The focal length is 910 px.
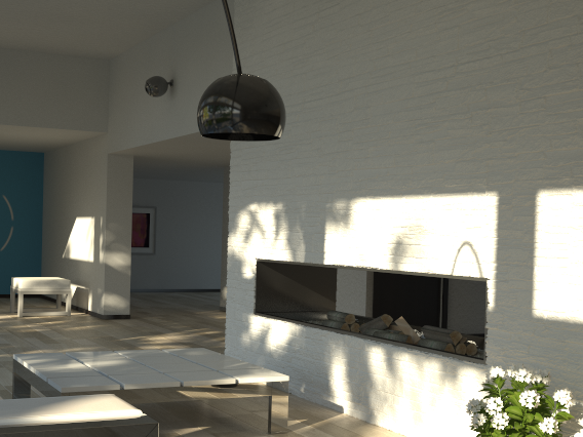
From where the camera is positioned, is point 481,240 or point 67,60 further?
point 67,60

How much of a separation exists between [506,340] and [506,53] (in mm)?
1324

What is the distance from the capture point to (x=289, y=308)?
672cm

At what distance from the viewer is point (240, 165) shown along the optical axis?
6.88 m

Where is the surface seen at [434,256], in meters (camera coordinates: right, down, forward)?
(0.73, 0.20, 4.68)

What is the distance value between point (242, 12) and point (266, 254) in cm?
188

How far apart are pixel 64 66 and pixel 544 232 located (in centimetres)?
766

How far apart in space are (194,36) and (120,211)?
3148 millimetres

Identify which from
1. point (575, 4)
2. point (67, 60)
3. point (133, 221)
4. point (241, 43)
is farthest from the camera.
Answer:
point (133, 221)

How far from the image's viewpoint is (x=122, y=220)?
10753 mm

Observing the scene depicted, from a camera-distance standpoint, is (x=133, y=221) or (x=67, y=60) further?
(x=133, y=221)

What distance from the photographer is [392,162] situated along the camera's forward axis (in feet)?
16.6

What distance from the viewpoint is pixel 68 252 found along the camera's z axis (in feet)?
40.1

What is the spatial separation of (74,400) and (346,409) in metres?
3.43

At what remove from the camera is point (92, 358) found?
17.4 ft

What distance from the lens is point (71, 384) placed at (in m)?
4.38

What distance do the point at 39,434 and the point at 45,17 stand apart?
7397 millimetres

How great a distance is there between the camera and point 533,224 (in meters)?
4.05

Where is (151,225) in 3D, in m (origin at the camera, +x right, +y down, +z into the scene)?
(-2.41, 0.12, 15.63)

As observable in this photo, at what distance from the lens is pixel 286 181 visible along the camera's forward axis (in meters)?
6.20

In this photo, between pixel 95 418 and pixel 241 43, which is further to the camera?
pixel 241 43

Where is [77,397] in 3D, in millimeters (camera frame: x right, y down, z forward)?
(-522, 436, 2194)

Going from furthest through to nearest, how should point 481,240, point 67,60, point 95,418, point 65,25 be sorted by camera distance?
point 67,60 > point 65,25 > point 481,240 > point 95,418
